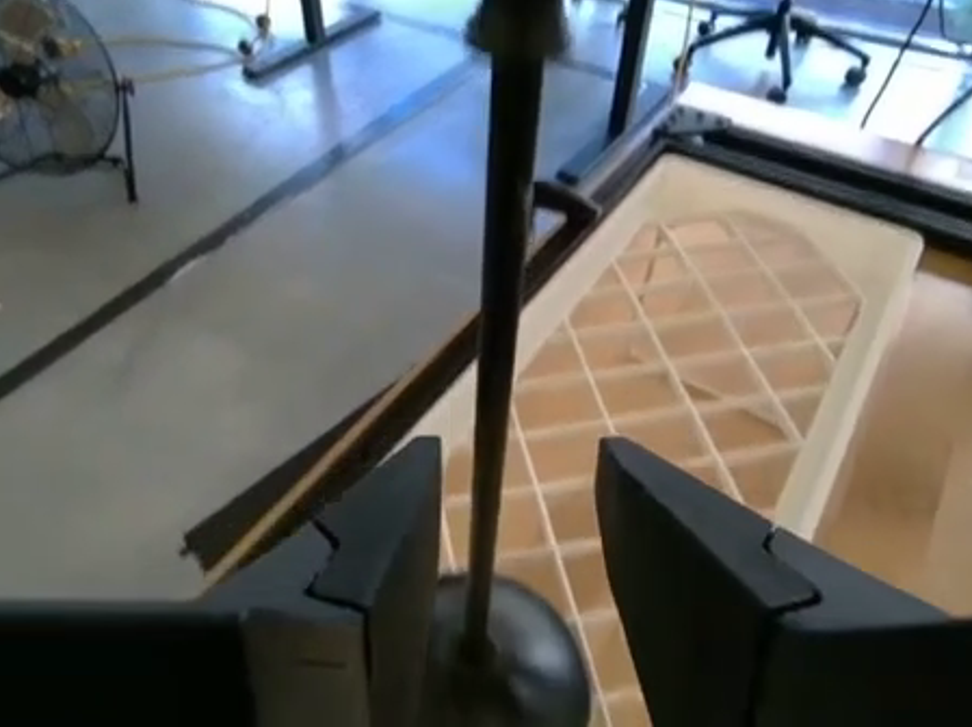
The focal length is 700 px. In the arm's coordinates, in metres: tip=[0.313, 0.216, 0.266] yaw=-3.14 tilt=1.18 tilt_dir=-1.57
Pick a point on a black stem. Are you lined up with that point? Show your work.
Black stem: pixel (509, 273)
Where the gripper would land if it went straight down: (517, 466)
Gap right in the image ≈ -0.003 m
Gap up in the image ≈ 0.006 m
Image right, in the arm's axes = (cos(yaw), sin(yaw)) = (cos(-3.14), sin(-3.14)) = (-1.000, -0.002)
Image up, in the arm's axes = (-sin(yaw), cos(yaw)) = (0.002, -1.000)
Move = gap right · image right + gap up · image up = -0.003 · (-1.000, -0.002) + 0.006 · (0.002, -1.000) = (0.003, -0.006) m
Goal = tip + move = (0.313, 0.216) + (0.003, -0.006) = (0.316, 0.210) m
Distance to move = √(0.003² + (-0.006)²) = 0.007 m
Lined up (within 0.02 m)? 0.007 < 0.02, so yes
